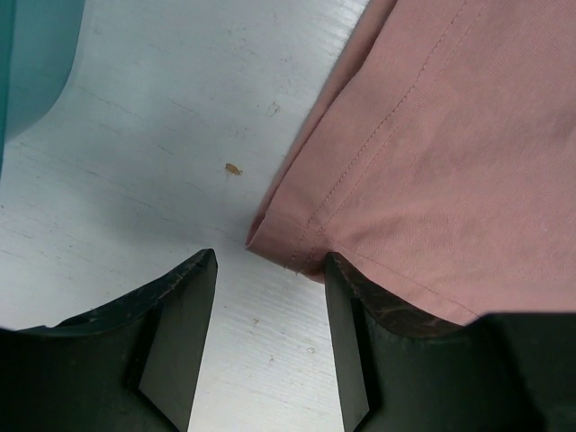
Horizontal centring requires the pink cloth located at [428, 170] to move toward the left.
In the image, the sideways direction away from the translucent teal plastic tray located at [39, 29] for the gripper is right.
the on-screen vertical direction for getting the pink cloth located at [428, 170] to the translucent teal plastic tray located at [39, 29] is up
